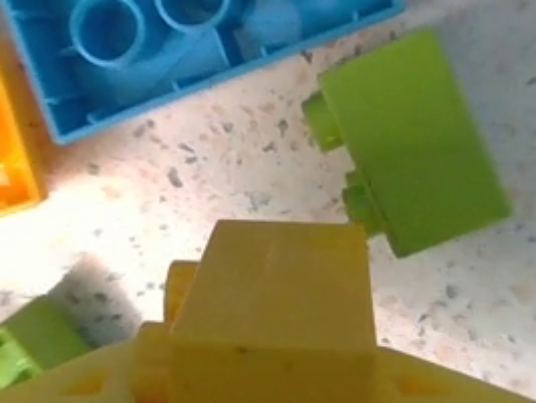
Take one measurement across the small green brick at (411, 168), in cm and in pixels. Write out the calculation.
Physical span ≈ 3.1 cm
Edges: (361, 55), (444, 241)
Span in pixels = √((444 − 361)² + (241 − 55)²) = 204 px
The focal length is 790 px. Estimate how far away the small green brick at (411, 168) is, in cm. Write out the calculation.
Distance = focal length × physical span ÷ span in pixels = 790 × 3.1 ÷ 204 = 12.0 cm
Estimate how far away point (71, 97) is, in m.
0.14
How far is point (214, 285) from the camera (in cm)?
8.4
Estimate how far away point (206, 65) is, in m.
0.14
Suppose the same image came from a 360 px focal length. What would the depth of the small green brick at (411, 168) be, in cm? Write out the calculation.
Distance = focal length × physical span ÷ span in pixels = 360 × 3.1 ÷ 204 = 5.5 cm
